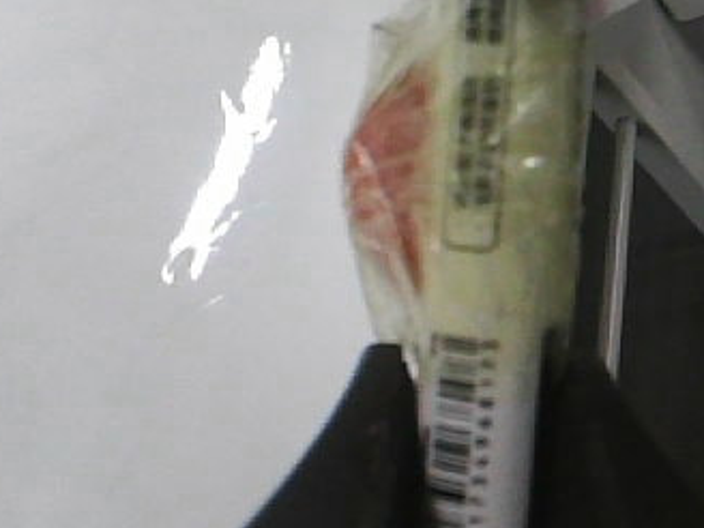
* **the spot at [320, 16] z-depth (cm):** 36.9
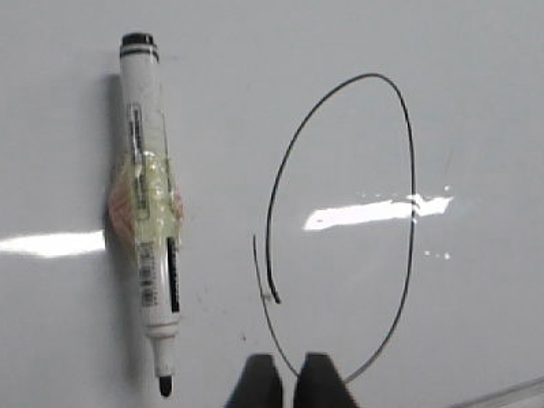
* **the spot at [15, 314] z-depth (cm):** 25.9
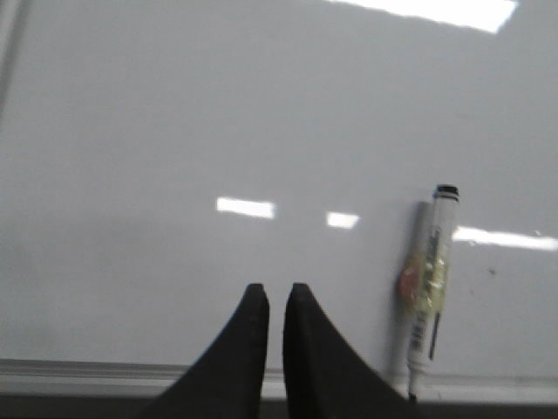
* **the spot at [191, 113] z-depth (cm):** 27.5
